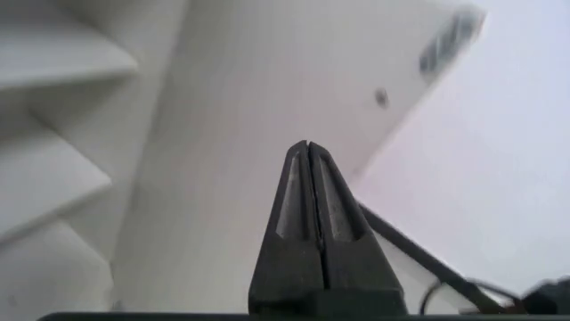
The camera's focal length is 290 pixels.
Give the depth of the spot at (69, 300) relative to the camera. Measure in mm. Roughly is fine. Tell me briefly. The depth is 294 millimetres.
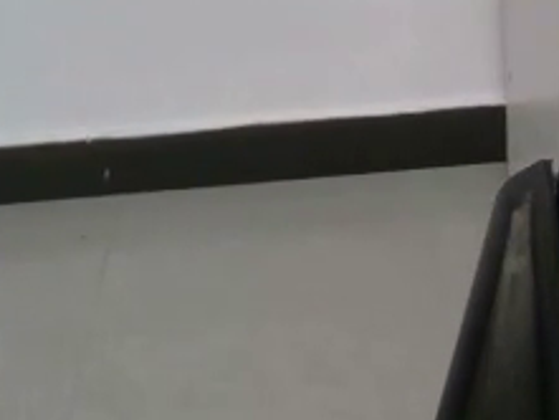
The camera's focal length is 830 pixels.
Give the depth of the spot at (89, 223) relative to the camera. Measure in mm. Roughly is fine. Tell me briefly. The depth is 774 millimetres.
